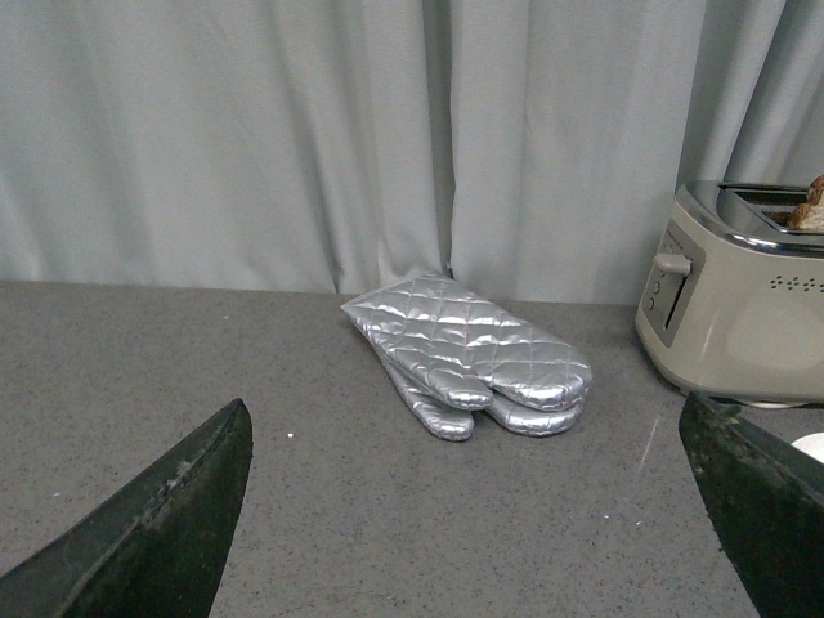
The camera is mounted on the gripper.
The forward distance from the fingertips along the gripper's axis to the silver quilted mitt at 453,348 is 36.8 centimeters.
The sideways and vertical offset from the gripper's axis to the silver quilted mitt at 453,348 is 3.4 centimeters right and 22.9 centimeters down.
